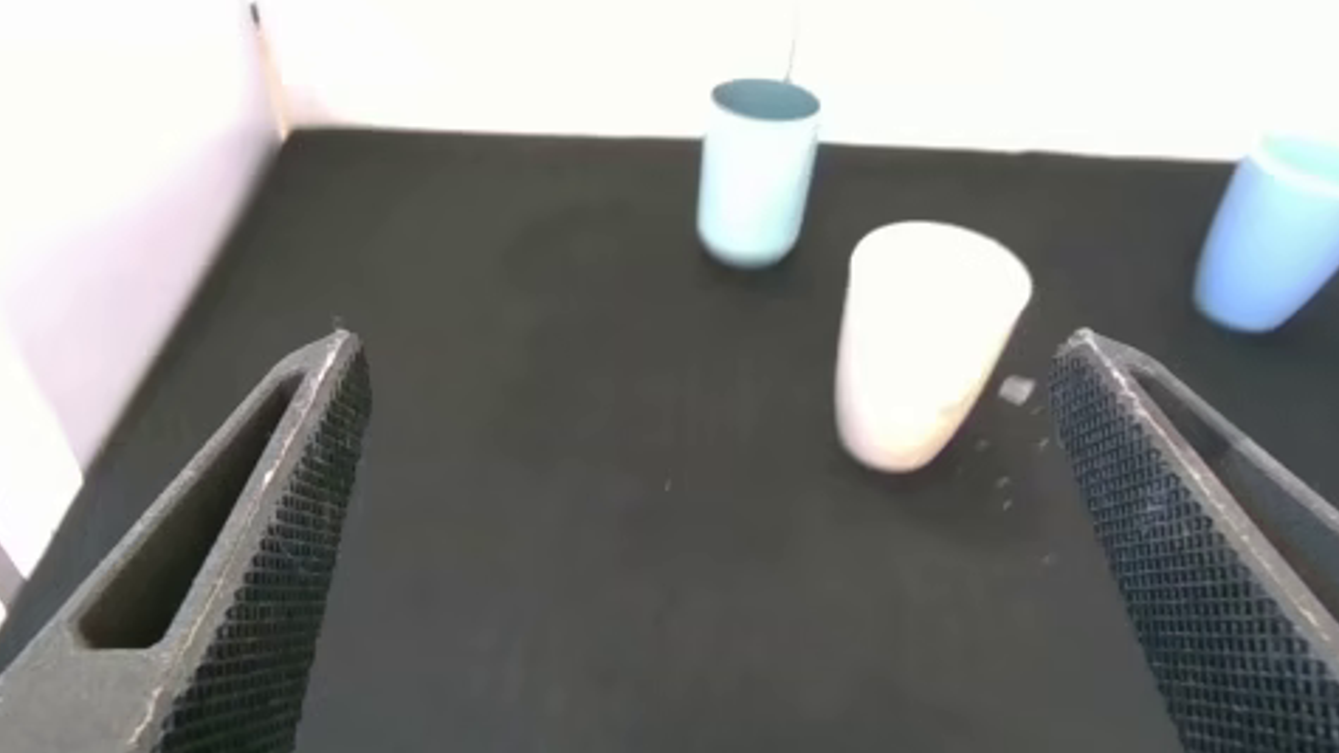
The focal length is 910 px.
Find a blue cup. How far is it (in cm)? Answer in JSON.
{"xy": [1309, 196], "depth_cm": 48.4}
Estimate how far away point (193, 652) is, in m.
0.077
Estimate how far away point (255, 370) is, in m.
0.520
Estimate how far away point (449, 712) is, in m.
0.366
